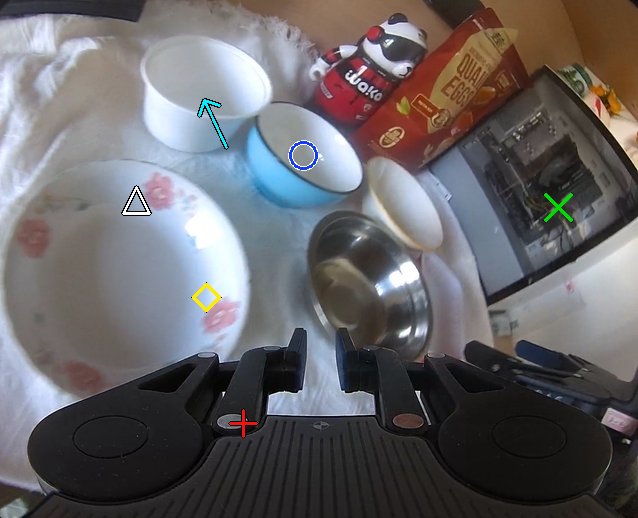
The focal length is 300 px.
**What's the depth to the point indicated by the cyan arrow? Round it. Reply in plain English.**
Seen from the camera, the point indicated by the cyan arrow lies at a depth of 31cm.

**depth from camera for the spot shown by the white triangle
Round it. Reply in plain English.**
The distance between the lens and the spot shown by the white triangle is 21cm.

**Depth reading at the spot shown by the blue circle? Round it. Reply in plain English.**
Relative to the camera, the spot shown by the blue circle sits at a depth of 36cm.

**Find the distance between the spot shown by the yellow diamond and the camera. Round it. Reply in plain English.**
The spot shown by the yellow diamond appears at a camera distance of 22cm.

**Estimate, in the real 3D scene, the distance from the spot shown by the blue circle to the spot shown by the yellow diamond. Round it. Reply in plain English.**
Going straight from the spot shown by the blue circle to the spot shown by the yellow diamond covers 22cm.

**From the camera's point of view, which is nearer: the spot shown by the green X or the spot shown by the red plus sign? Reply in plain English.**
Looking at the spot shown by the green X and the spot shown by the red plus sign, the camera sits closer to the spot shown by the red plus sign.

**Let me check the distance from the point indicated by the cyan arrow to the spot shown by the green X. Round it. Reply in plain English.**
Measured point to point, the point indicated by the cyan arrow and the spot shown by the green X are 58cm apart.

